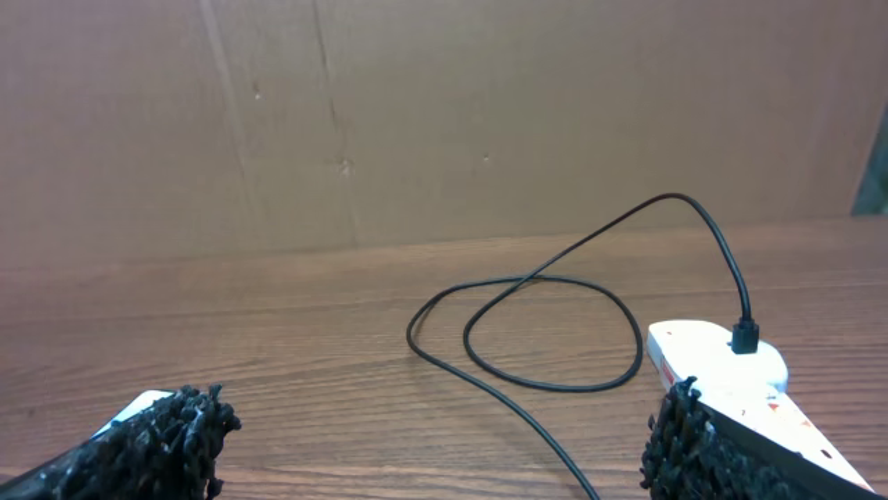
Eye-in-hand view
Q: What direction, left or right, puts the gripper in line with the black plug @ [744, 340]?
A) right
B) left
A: A
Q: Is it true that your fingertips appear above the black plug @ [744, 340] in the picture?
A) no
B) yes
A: A
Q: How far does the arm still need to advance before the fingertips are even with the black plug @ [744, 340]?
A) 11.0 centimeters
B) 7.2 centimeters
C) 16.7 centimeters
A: C
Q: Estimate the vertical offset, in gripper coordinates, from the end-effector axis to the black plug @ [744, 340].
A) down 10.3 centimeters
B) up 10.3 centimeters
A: A
